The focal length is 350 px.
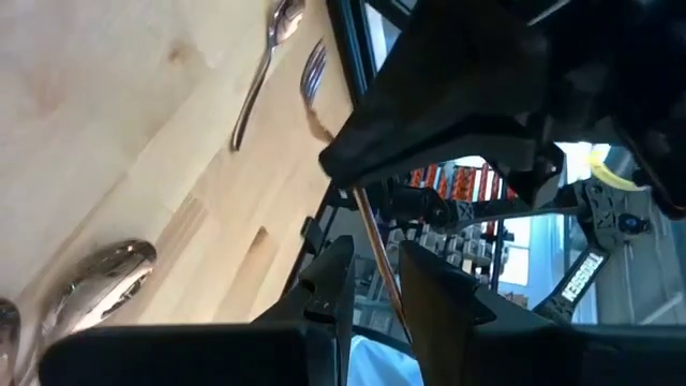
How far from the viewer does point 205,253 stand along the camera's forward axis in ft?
0.872

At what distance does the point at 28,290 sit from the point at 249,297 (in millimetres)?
186

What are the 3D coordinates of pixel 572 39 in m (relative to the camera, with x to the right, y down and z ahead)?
(0.069, -0.048, 0.104)

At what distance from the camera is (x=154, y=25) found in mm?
201

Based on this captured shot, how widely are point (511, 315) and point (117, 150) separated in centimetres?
20.8

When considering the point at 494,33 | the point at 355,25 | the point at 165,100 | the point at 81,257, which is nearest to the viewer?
the point at 494,33

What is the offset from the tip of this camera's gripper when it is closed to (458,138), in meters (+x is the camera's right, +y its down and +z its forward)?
(0.030, -0.040, 0.016)

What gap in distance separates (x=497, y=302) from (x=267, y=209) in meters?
0.291

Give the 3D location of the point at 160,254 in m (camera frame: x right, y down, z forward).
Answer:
(-0.122, 0.038, 0.227)

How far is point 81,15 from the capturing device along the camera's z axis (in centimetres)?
16.6

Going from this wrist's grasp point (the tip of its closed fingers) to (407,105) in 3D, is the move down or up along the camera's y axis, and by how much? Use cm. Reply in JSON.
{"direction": "up", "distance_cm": 5.0}

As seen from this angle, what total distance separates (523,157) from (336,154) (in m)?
0.073

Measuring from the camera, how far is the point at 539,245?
3202 millimetres

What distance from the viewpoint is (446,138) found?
4.93 inches

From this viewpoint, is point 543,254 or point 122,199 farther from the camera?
point 543,254

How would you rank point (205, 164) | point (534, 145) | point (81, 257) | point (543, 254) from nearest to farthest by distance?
point (534, 145) → point (81, 257) → point (205, 164) → point (543, 254)

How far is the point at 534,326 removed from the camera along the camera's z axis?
57 mm

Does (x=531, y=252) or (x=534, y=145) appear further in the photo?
(x=531, y=252)

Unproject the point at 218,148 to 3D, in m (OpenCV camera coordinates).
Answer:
(-0.097, -0.036, 0.264)

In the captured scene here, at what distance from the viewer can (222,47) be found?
0.828 feet

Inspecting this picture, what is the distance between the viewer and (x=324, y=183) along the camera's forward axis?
449mm

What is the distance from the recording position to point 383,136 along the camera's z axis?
0.405 ft

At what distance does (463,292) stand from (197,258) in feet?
0.767

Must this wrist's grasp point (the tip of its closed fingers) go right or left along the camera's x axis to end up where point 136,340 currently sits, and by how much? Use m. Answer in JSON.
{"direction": "left", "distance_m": 0.031}

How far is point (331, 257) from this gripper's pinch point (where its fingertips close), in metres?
0.025

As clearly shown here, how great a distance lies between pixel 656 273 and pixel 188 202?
144.00 inches

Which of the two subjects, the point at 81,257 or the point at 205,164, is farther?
the point at 205,164
